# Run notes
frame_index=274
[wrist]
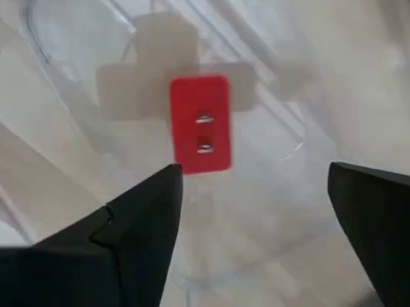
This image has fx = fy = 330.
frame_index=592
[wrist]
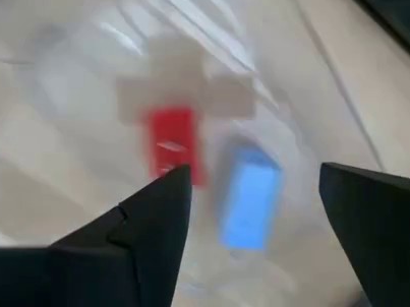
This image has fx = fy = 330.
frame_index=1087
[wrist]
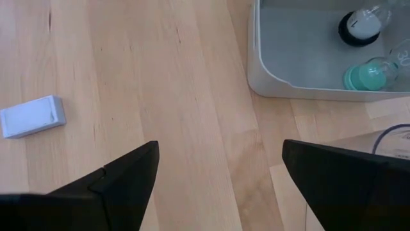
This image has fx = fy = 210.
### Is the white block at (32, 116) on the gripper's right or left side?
left

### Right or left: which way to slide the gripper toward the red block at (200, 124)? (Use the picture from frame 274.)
left

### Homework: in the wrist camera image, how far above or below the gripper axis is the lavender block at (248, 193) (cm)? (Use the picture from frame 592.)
down by 5.4 cm

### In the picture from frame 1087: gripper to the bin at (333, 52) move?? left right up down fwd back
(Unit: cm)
right by 15.9 cm / up by 3.8 cm / forward by 19.0 cm

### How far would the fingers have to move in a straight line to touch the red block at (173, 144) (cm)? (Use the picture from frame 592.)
8.5 cm

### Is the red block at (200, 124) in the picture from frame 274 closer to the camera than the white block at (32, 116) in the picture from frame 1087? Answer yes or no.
yes

